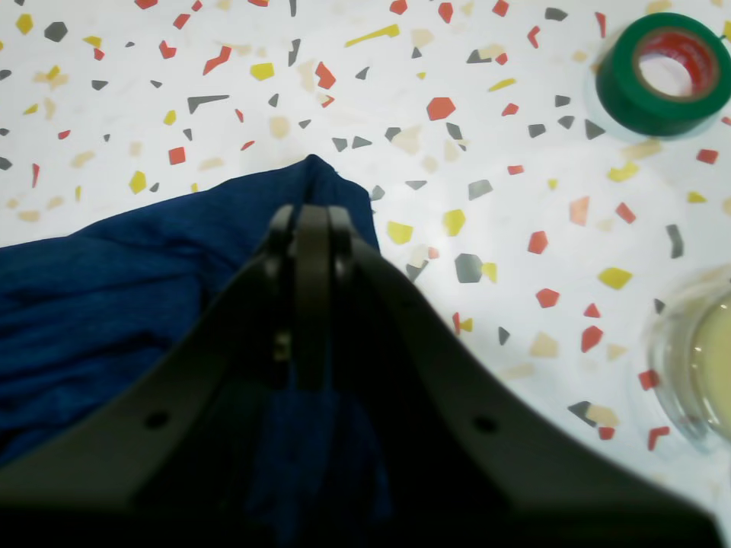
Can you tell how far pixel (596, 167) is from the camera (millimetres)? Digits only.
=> 208
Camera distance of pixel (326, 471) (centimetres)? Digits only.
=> 18.0
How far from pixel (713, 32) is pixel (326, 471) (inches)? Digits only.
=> 10.8
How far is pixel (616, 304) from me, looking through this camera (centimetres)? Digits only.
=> 19.7
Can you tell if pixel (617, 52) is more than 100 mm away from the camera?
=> yes
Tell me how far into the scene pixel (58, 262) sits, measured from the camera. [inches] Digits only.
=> 7.5
